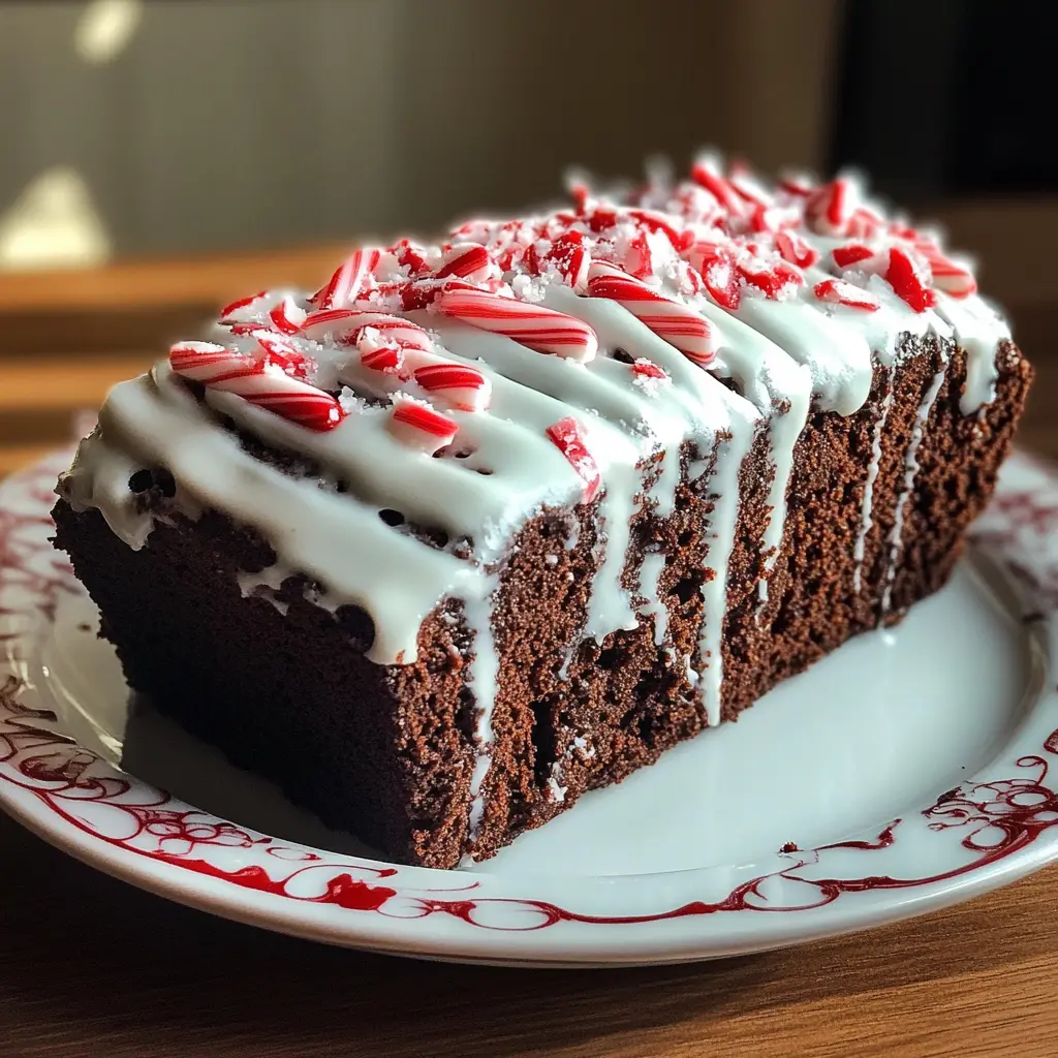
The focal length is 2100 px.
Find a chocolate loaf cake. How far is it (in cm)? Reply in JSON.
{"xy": [542, 497], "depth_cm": 36.1}
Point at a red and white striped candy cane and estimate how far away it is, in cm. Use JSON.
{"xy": [256, 382], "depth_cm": 37.4}
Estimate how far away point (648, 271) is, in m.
0.416
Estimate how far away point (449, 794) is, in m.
0.374
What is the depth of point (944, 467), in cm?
46.9
